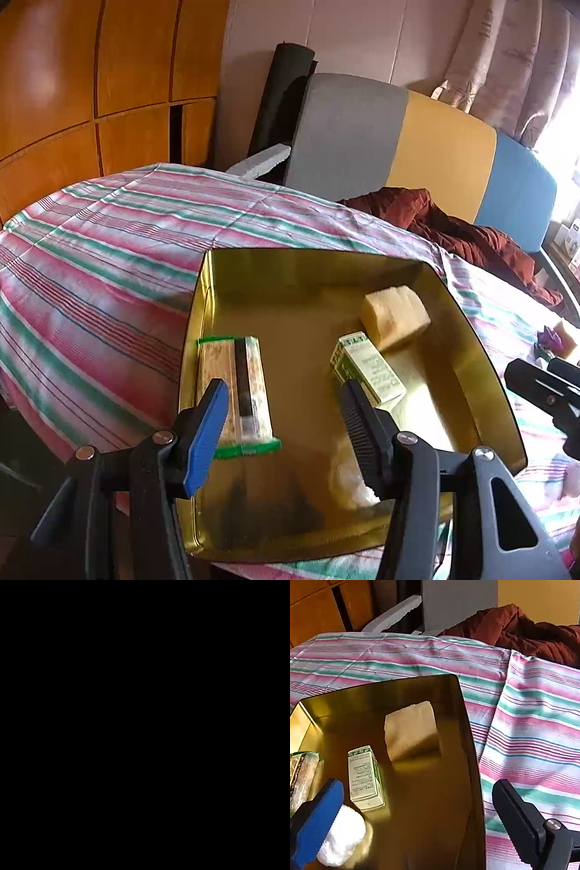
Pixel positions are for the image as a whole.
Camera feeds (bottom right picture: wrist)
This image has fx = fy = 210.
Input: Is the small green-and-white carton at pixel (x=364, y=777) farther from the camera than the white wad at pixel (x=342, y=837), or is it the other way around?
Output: The small green-and-white carton is further.
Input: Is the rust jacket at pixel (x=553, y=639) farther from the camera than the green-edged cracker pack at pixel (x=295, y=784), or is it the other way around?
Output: The rust jacket is further.
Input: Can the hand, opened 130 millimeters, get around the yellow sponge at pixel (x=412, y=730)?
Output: yes
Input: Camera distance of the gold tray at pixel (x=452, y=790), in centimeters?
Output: It's about 23.0 centimeters away.
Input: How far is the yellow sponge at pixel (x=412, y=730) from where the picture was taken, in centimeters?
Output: I'd say 25.5 centimeters.
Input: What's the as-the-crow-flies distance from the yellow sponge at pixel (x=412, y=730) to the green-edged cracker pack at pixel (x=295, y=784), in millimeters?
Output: I'd say 178 millimeters.
